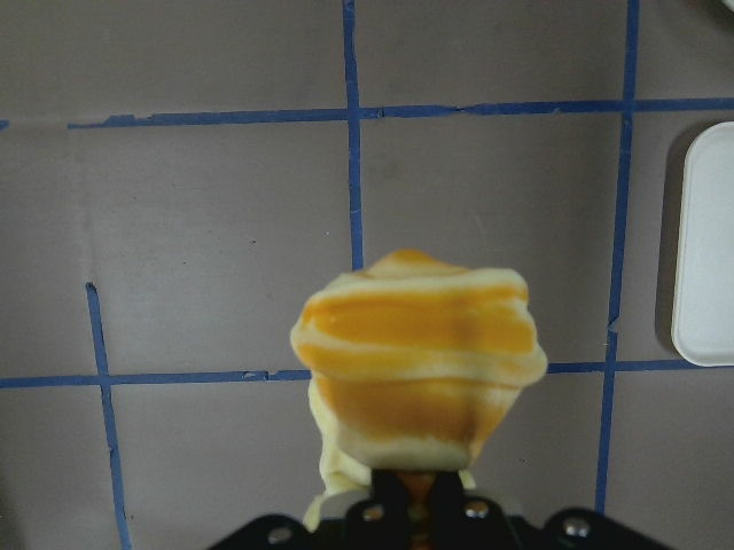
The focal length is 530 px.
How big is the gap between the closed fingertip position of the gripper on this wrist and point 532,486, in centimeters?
43.1

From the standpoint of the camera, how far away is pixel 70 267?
1.591 ft

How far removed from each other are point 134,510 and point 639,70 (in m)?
0.635

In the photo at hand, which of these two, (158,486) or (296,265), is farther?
(158,486)

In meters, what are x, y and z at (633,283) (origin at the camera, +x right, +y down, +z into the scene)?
(0.241, 0.011, 0.491)

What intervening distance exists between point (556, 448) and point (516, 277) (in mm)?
453

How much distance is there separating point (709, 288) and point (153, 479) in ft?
1.865

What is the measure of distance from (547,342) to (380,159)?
232 mm

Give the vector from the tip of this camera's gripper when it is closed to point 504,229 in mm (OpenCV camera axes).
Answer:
(107, -98, 321)

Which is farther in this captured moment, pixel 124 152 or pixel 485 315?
pixel 124 152

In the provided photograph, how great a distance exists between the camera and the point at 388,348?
12.1cm

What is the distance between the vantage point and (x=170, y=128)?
0.462m

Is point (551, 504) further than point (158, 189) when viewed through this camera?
Yes

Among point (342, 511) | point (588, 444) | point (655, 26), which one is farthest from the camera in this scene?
point (588, 444)

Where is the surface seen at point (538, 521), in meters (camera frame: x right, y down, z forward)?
(0.168, 0.256, 0.541)

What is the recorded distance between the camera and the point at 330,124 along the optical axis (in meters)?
0.462

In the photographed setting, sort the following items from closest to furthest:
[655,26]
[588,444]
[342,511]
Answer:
[342,511], [655,26], [588,444]

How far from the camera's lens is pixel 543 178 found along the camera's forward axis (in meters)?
0.472

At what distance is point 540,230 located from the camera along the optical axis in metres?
0.481

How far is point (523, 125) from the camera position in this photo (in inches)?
18.21

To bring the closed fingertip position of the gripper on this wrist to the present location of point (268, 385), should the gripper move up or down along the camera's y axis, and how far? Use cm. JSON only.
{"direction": "down", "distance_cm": 5.0}

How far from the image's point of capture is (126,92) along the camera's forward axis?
0.456 meters

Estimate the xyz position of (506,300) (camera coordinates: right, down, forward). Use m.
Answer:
(0.032, 0.007, 0.128)

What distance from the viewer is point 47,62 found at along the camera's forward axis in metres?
0.451

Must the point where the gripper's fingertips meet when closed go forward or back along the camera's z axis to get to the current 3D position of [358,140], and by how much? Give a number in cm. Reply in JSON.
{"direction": "forward", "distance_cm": 30.6}

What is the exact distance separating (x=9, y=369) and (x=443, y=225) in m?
0.435

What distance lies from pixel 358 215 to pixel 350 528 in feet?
1.261
